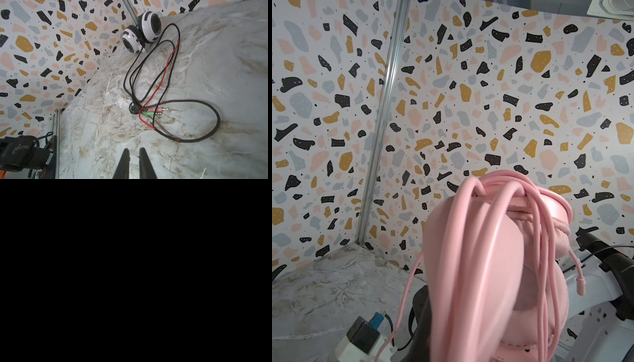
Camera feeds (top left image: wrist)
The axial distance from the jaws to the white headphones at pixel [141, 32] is 0.38 m.
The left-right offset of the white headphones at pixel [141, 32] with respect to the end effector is 0.03 m right.
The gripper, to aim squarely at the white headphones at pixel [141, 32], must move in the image up.
